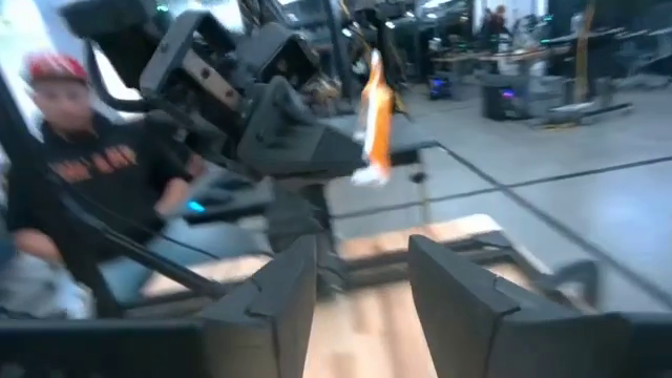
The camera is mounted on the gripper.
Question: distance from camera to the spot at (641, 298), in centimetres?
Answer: I'd say 151.3 centimetres.

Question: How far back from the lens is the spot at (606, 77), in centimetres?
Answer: That's 399.5 centimetres.

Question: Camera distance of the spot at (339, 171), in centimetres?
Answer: Roughly 21.0 centimetres from the viewpoint.

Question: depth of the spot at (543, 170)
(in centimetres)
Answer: Depth: 295.3 centimetres.

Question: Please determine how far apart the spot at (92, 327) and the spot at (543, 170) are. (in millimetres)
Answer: Best guess: 3470 millimetres.

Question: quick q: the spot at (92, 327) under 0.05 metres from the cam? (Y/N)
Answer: Y

